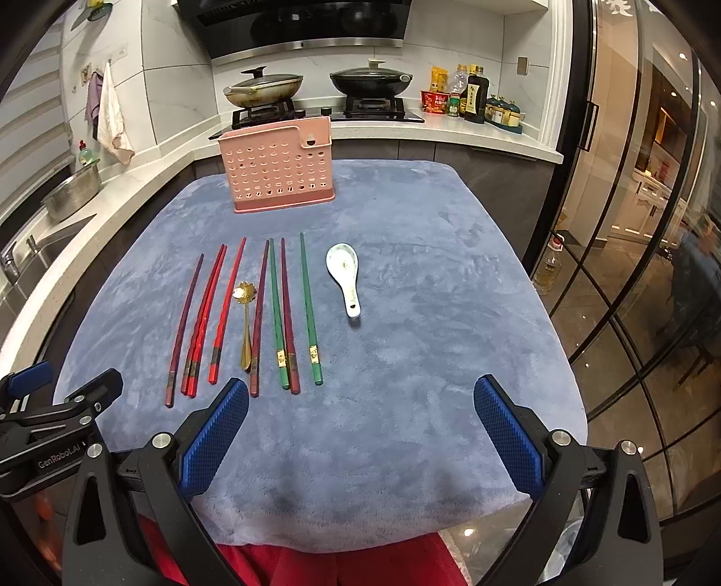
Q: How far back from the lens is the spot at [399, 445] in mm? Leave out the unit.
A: 201
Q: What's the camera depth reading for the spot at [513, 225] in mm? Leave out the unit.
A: 1002
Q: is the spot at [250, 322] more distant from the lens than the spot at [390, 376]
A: Yes.
